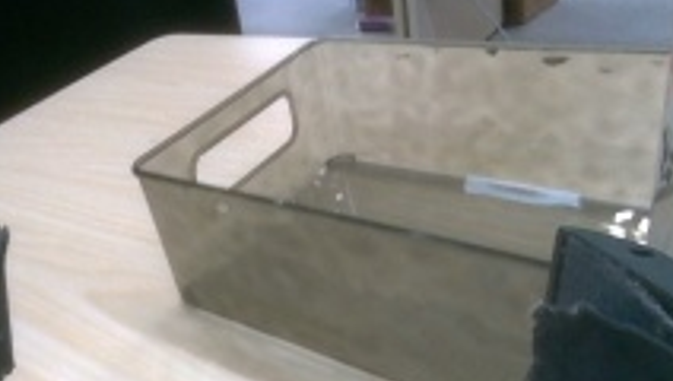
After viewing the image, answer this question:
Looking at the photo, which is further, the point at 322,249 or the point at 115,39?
the point at 115,39

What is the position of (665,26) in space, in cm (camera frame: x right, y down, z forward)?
(87.4, -44.3, 207.7)

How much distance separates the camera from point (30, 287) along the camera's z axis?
0.356 metres

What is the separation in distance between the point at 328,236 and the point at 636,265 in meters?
0.157

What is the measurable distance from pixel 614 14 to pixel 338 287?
2.179 metres

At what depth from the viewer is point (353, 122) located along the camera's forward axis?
40.9 cm

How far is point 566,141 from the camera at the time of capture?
0.355 metres

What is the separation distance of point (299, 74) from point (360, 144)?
0.058 meters

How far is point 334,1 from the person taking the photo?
2.726 m

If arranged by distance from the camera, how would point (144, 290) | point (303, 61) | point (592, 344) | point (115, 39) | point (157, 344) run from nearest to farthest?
point (592, 344) < point (157, 344) < point (144, 290) < point (303, 61) < point (115, 39)

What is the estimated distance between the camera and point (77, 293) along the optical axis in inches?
13.68

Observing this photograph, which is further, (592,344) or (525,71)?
(525,71)

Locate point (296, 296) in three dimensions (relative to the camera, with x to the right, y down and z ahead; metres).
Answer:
(-0.016, 0.042, 0.272)

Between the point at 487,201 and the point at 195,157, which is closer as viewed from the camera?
the point at 195,157

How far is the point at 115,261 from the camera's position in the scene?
36.8 cm

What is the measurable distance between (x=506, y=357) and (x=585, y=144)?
0.155m

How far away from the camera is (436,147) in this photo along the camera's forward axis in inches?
15.42

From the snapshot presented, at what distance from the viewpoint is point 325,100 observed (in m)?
0.404

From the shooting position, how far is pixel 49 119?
56.3cm

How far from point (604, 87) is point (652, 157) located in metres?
0.038

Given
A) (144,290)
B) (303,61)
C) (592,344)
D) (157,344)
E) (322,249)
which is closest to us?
(592,344)

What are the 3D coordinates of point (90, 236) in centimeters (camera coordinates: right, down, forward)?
(-14.7, 2.7, 39.4)

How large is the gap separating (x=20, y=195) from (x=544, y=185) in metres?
0.332
